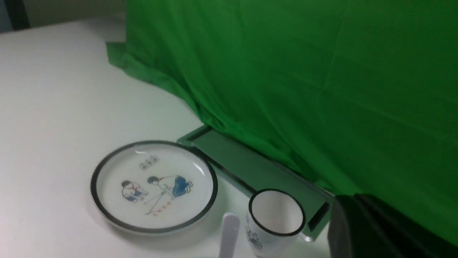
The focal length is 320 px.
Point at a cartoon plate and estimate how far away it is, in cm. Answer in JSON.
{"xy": [155, 182], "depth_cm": 51.9}
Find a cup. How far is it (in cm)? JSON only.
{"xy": [276, 215], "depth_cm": 44.9}
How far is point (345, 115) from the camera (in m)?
0.525
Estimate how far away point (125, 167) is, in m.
0.531
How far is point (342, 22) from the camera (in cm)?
47.4
